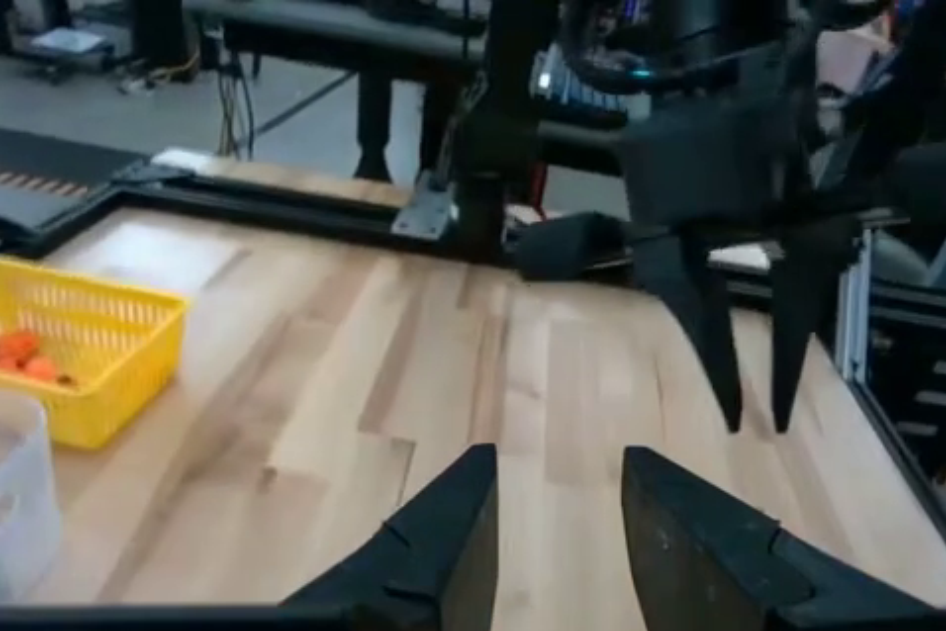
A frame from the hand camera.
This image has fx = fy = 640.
The yellow bin near x=105, y=323 sits 0.445 m from the camera.
